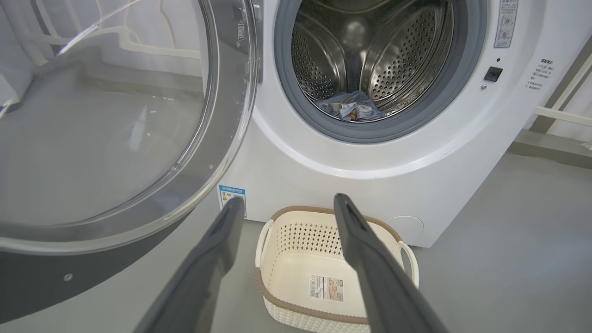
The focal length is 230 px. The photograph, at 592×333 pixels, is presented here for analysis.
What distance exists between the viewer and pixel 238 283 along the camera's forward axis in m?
0.49

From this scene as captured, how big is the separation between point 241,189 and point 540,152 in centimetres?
151.5

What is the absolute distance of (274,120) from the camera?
1.401 ft

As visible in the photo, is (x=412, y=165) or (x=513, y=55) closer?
(x=513, y=55)

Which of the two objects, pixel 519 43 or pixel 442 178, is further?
pixel 442 178

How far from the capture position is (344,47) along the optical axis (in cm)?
63.4

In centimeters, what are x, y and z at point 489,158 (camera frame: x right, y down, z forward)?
(36.0, -0.2, 40.4)

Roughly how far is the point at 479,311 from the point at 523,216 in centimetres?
46.4

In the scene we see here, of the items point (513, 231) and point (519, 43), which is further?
point (513, 231)

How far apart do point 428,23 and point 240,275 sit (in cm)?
76.0

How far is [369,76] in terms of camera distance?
2.188 feet

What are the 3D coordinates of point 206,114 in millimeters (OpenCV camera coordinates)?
(-103, -54, 268)

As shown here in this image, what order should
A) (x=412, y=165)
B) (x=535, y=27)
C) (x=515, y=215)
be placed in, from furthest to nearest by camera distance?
(x=515, y=215)
(x=412, y=165)
(x=535, y=27)

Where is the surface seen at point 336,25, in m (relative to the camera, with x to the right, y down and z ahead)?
(0.115, -0.361, 0.599)

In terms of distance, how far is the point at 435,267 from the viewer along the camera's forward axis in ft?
1.82

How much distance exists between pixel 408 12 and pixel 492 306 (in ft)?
2.38

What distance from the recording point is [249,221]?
62.1cm

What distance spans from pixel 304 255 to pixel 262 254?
180 mm

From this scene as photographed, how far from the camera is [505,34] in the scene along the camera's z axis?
0.30 m

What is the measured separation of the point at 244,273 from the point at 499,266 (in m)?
0.66

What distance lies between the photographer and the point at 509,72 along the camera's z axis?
330mm

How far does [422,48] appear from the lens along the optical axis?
1.944 feet

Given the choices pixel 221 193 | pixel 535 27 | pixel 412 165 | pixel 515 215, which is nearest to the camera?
pixel 535 27
